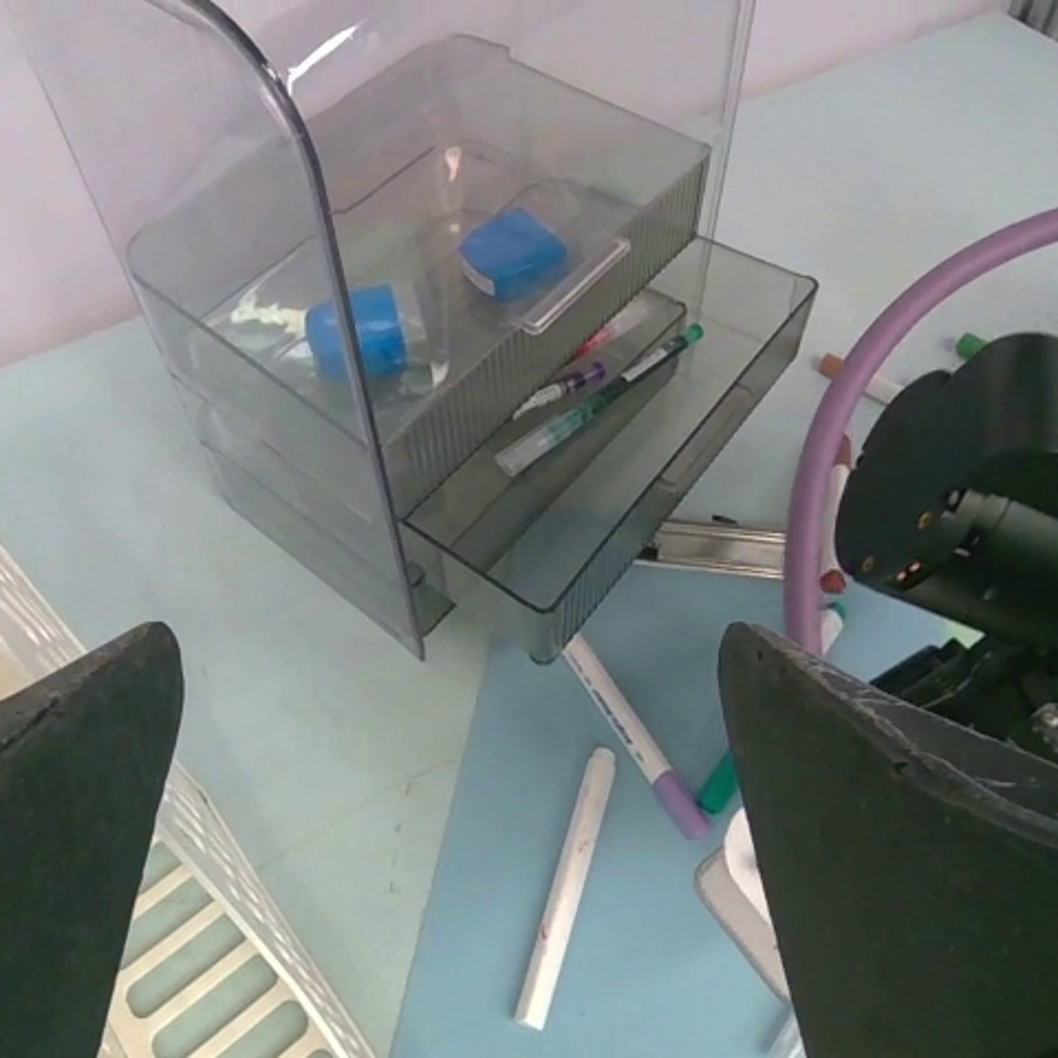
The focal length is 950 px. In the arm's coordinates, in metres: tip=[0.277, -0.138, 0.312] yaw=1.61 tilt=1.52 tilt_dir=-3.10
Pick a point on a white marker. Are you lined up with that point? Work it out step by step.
White marker: at (600, 772)
Spot straight below the gripper: (508, 1008)
Offset right in the picture: about 0.046 m
Offset up in the picture: about 0.096 m
Picture right, in the arm's axes = (cos(yaw), sin(yaw)) = (cos(1.61), sin(1.61)) = (-0.039, 0.999)
Picture up, in the arm's axes = (-sin(yaw), cos(yaw)) = (-0.999, -0.039)
Move = offset right * picture right + offset up * picture up = 0.046 * (-0.039, 0.999) + 0.096 * (-0.999, -0.039) = (-0.098, 0.042) m
New position = tip + move = (0.277, -0.138) + (-0.098, 0.042) = (0.179, -0.096) m
Distance to move = sqrt((-0.098)^2 + 0.042^2) = 0.107 m
Lined up (within 0.02 m)? 0.107 >= 0.02, so no
